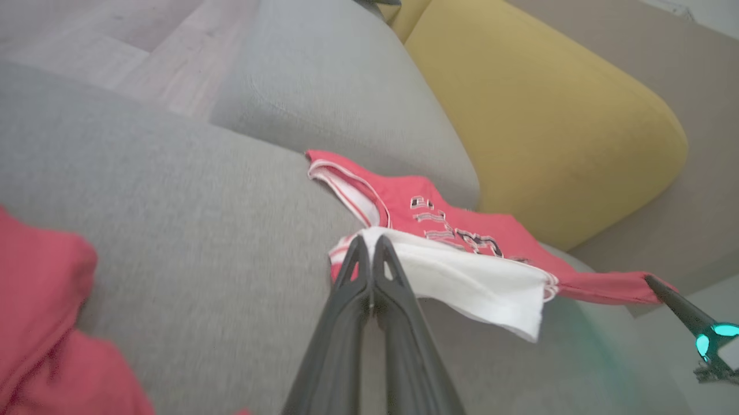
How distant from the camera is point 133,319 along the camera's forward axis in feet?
0.46

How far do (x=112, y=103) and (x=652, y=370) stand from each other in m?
0.78

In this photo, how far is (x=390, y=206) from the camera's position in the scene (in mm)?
317

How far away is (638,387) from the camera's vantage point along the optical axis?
0.36 metres

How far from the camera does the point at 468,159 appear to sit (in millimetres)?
695

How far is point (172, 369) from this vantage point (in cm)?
13.5

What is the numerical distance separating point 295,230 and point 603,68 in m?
0.73

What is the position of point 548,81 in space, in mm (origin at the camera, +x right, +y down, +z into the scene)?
(408, -317, 628)

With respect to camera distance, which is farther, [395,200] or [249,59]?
[249,59]

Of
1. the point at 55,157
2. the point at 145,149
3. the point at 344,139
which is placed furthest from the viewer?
the point at 344,139

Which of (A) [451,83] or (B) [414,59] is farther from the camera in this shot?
(B) [414,59]

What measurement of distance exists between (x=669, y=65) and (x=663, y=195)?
356 mm

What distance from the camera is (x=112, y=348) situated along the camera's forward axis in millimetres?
109

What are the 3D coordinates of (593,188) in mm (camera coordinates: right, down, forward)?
(457, -66, 565)

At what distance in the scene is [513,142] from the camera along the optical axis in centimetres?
66.2

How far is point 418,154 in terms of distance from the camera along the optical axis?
1.782 feet

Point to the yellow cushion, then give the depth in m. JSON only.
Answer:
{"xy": [549, 115], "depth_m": 0.603}

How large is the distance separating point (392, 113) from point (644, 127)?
463 mm
